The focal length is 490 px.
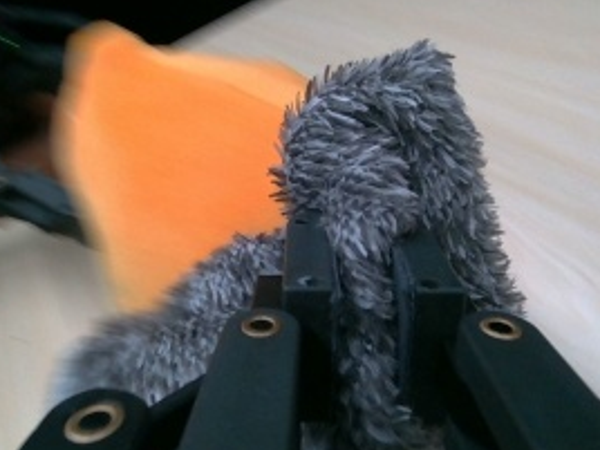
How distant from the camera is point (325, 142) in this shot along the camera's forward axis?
0.304ft

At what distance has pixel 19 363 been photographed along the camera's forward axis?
25.9 cm

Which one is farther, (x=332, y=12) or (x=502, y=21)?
(x=332, y=12)

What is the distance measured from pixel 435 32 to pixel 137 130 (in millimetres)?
322

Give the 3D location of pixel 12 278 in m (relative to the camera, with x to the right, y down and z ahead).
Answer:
(-0.187, 0.035, 0.318)

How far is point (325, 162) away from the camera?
9.2 cm

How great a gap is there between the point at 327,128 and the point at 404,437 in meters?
0.056

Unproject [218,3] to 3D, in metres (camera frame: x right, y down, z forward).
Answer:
(-0.113, -0.307, 0.666)

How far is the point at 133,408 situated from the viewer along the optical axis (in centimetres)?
5.7

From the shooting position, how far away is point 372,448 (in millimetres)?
79

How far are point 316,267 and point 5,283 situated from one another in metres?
0.309

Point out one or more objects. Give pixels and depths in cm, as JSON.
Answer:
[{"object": "grey fuzzy cloth", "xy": [390, 133], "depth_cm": 9.4}]

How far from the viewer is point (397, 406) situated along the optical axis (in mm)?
80

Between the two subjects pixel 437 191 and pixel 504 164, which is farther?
pixel 504 164

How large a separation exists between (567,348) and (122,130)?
0.177 meters

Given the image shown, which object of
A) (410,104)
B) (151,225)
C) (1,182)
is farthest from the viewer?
(1,182)

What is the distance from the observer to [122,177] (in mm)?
154

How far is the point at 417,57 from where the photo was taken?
94 mm
